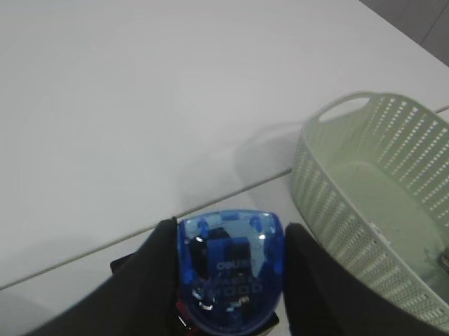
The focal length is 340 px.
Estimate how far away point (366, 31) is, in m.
0.61
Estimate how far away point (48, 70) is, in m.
0.45
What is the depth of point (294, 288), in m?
0.10
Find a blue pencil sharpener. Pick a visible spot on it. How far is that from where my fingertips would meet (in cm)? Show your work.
Where the fingertips would meet: pixel (231, 247), depth ≈ 12.0 cm
Blue pencil sharpener: pixel (229, 248), depth ≈ 10.4 cm
Forward = object depth − fingertip depth = 10.4 − 12.0 = -1.6 cm
Right of the fingertips ≈ -0.1 cm
Down from the fingertips ≈ -0.4 cm
Straight-line distance = √(forward² + right² + down²) = √((-1.6)² + (-0.1)² + (-0.4)²) = 1.7 cm
